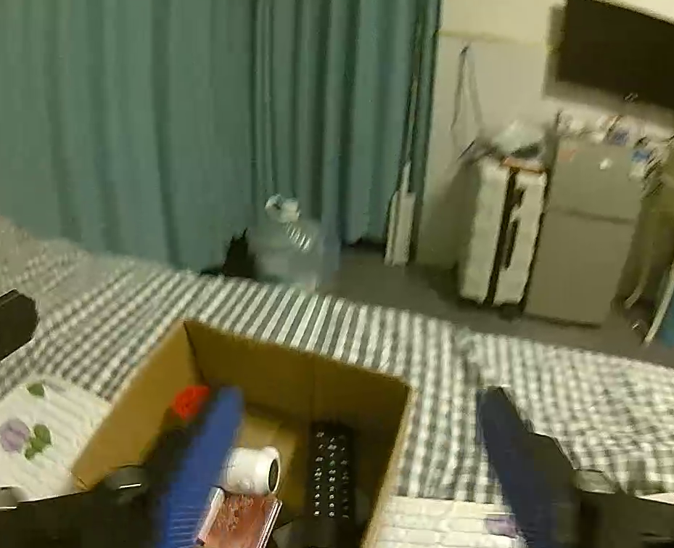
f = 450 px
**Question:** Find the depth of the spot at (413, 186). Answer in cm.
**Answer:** I'd estimate 214.2cm.

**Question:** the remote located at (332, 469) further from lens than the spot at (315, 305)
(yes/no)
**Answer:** no

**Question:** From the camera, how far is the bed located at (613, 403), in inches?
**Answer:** It's about 17.2in away.

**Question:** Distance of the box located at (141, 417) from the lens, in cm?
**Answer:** It's about 34.7cm away.

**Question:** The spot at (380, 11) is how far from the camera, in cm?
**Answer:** It's roughly 185.5cm from the lens.

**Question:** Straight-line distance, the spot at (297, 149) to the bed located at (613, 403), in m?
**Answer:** It's about 2.050m.

